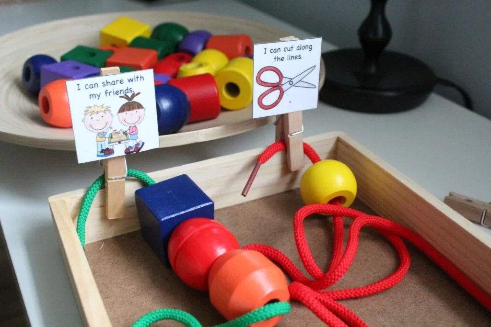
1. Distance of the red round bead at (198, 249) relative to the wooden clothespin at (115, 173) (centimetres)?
5.8
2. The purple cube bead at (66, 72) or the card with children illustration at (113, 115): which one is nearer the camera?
card with children illustration
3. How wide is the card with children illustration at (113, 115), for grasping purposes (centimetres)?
3.9
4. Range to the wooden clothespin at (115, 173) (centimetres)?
34.3
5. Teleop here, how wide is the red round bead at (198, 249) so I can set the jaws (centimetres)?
2.9
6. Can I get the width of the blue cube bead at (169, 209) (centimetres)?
2.4
